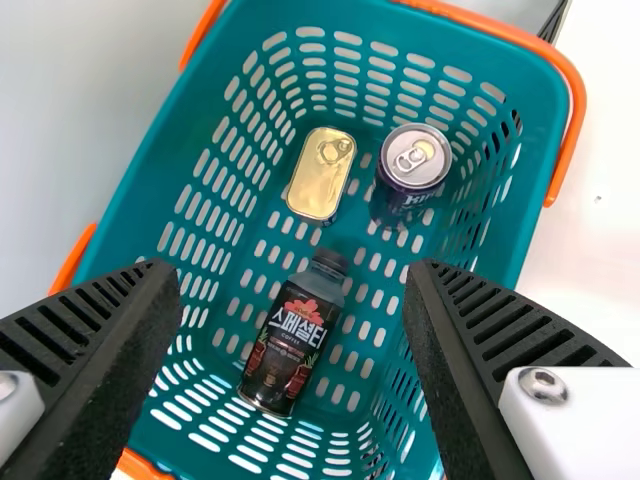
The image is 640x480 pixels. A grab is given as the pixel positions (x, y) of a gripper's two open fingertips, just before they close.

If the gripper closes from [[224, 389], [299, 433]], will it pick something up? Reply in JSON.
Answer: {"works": false, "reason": "slips"}

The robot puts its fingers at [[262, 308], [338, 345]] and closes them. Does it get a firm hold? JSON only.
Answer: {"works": true}

